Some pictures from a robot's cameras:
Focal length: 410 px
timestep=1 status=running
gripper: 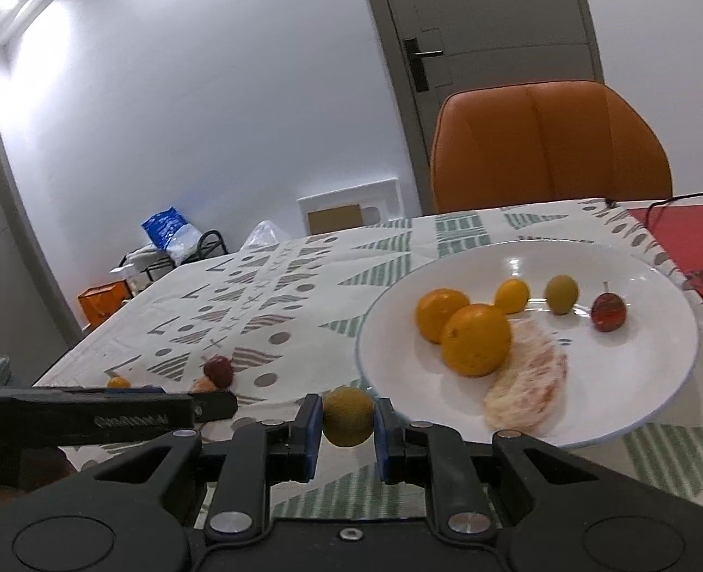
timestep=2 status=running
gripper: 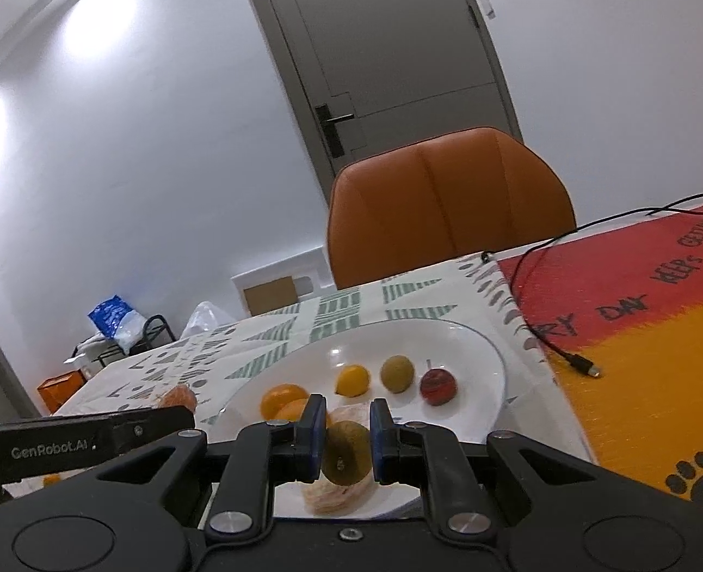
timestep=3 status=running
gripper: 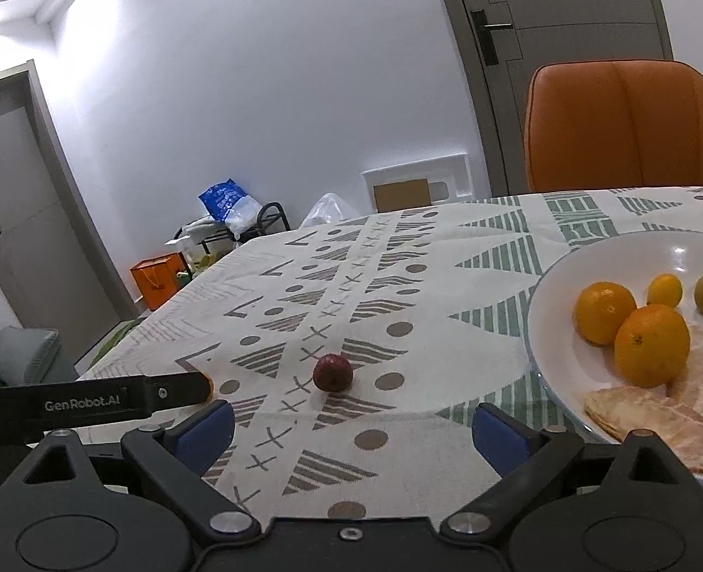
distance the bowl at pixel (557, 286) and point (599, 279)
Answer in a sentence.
In the real scene, the bowl at pixel (557, 286) and point (599, 279) are separated by 3.7 centimeters, point to point.
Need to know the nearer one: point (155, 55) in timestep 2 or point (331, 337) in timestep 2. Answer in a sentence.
Of point (155, 55) in timestep 2 and point (331, 337) in timestep 2, the camera is closer to point (331, 337) in timestep 2.
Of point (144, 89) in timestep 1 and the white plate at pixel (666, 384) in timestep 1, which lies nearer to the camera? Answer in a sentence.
Of point (144, 89) in timestep 1 and the white plate at pixel (666, 384) in timestep 1, the one in front from the camera's view is the white plate at pixel (666, 384) in timestep 1.
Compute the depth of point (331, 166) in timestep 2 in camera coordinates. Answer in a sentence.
Point (331, 166) in timestep 2 lies at roughly 165.4 centimeters from the camera.
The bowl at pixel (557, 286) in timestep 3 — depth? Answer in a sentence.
The estimated depth of the bowl at pixel (557, 286) in timestep 3 from the camera is 22.0 centimeters.
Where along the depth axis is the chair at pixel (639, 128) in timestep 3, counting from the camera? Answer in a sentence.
In camera coordinates, the chair at pixel (639, 128) in timestep 3 has a depth of 55.3 centimeters.
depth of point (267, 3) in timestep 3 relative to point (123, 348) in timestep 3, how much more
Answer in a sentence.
The front-to-back separation from point (123, 348) in timestep 3 back to point (267, 3) in timestep 3 is 105.8 centimeters.
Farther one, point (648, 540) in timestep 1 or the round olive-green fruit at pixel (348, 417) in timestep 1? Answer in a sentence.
Between point (648, 540) in timestep 1 and the round olive-green fruit at pixel (348, 417) in timestep 1, the one lying at greater depth is the round olive-green fruit at pixel (348, 417) in timestep 1.
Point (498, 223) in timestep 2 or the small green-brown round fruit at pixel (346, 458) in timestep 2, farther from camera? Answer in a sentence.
Of point (498, 223) in timestep 2 and the small green-brown round fruit at pixel (346, 458) in timestep 2, the more remote from the camera is point (498, 223) in timestep 2.
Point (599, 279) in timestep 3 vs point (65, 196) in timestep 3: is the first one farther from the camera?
No.
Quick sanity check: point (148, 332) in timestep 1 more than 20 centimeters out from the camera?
Yes.
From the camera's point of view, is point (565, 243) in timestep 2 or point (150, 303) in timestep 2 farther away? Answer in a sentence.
Comparing how far point (150, 303) in timestep 2 and point (565, 243) in timestep 2 are from the camera, the farther is point (150, 303) in timestep 2.
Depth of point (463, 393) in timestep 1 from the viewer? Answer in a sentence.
From the lens, point (463, 393) in timestep 1 is about 22.0 centimeters away.
